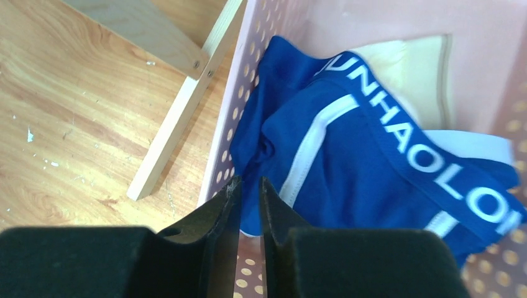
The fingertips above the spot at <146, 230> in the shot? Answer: yes
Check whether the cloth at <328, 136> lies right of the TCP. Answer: yes
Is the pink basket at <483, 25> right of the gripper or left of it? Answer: right
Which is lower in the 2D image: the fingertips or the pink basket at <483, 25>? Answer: the fingertips
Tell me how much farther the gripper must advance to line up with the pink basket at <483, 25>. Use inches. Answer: 5.2 inches
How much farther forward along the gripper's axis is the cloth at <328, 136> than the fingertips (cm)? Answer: 2.0 centimetres
